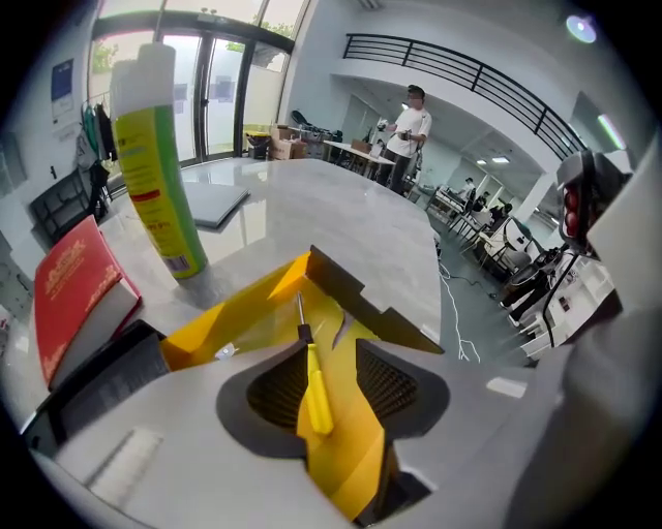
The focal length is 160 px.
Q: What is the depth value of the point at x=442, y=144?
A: 438.9 cm.
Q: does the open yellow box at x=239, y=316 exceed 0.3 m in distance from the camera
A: No.
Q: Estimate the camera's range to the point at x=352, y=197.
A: 46.8 cm.
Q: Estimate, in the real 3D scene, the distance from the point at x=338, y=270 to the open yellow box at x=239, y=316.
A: 12.1 cm.
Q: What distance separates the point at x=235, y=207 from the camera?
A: 28.4 cm.
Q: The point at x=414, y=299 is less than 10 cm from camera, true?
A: No.
